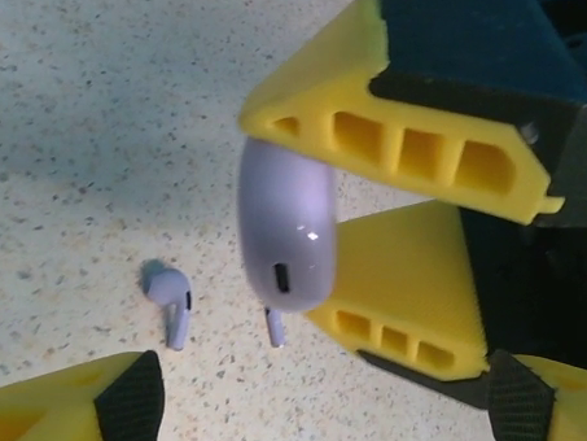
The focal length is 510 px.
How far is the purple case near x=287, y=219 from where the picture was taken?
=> ~10.4 centimeters.
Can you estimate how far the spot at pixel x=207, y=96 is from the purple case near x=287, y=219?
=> ~19.0 centimeters.
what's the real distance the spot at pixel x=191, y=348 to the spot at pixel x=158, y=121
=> ~10.6 centimeters.
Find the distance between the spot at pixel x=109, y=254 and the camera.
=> ~20.3 centimeters.
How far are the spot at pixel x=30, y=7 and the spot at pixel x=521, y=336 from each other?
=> ~21.8 centimeters.
